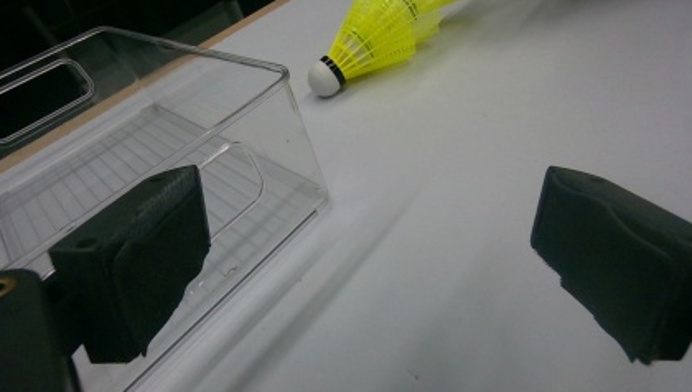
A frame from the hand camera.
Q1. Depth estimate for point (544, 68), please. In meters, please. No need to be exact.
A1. 0.25 meters

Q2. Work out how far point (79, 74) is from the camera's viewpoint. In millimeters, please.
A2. 308 millimeters

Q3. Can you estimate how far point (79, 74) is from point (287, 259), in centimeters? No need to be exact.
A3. 27 centimeters

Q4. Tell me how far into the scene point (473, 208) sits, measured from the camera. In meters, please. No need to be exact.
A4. 0.18 meters

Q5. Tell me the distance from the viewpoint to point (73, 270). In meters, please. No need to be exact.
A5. 0.06 meters

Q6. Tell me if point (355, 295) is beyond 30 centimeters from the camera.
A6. no

